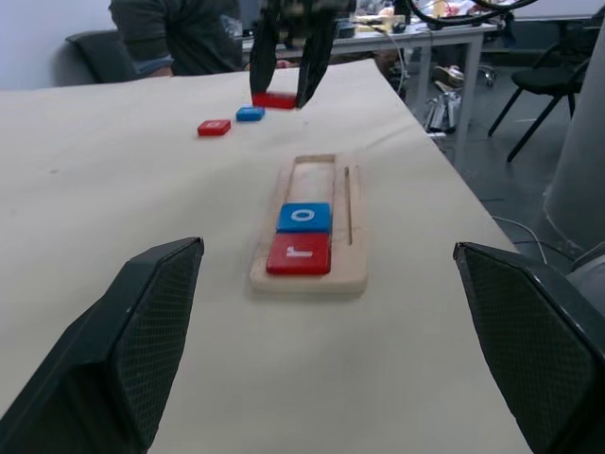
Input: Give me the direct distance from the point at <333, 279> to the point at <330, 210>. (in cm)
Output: 6.8
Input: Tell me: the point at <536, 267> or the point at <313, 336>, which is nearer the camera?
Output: point at <536, 267>
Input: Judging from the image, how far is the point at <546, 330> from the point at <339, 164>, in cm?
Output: 24.8
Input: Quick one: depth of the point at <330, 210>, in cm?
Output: 24.1
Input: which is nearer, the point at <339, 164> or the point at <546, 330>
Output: point at <546, 330>
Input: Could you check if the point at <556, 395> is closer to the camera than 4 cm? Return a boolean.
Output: False
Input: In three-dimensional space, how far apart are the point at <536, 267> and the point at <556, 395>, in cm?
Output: 2.4
